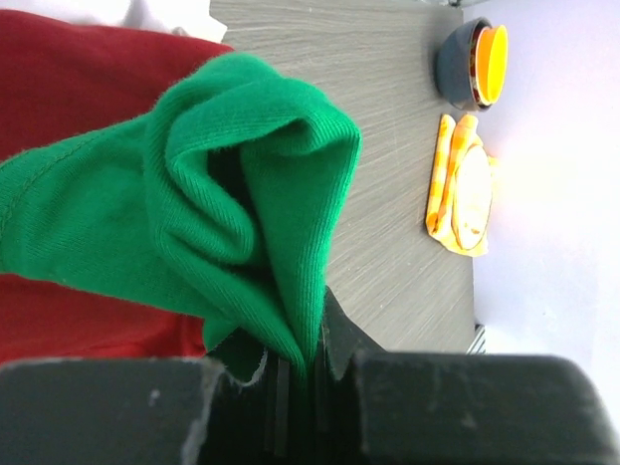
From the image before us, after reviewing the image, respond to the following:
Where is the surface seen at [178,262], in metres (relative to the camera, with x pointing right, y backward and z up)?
(-0.031, -0.093, -0.007)

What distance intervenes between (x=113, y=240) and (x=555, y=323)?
3.162ft

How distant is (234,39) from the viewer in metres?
0.342

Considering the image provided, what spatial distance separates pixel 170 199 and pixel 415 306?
62.4 centimetres

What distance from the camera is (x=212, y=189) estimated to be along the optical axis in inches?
3.47

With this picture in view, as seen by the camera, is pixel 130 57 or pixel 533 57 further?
pixel 533 57

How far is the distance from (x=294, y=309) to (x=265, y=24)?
13.76 inches

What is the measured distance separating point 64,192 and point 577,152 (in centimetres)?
83.0

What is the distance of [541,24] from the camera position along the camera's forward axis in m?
0.678

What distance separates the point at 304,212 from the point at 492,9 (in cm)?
81.8

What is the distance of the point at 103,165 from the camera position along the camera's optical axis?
0.117 meters

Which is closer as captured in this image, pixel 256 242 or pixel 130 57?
pixel 256 242

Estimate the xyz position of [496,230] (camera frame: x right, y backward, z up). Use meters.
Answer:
(0.410, -0.859, 0.004)

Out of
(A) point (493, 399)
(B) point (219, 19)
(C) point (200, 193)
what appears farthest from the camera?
(B) point (219, 19)

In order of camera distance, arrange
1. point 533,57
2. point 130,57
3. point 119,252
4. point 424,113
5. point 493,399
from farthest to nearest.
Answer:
point 533,57 > point 424,113 > point 130,57 > point 119,252 > point 493,399

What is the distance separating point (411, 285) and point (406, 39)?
376 mm

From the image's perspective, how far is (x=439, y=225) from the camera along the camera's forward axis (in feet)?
2.107

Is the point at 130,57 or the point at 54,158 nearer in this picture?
the point at 54,158

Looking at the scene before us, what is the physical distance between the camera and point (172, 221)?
9.0 centimetres

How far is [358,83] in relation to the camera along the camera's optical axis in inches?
19.08

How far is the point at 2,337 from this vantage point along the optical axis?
0.195m

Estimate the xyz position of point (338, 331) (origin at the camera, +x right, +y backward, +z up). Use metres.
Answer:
(0.007, -0.089, -0.022)

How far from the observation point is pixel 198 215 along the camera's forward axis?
3.59 inches
